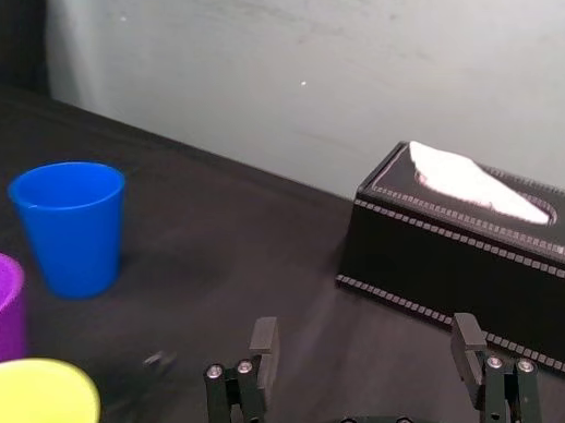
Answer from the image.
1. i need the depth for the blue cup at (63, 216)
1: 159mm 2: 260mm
2
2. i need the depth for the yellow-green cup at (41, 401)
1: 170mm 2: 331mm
1
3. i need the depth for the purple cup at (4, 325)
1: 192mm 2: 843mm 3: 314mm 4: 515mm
1
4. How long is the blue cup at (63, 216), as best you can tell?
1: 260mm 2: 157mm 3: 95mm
3
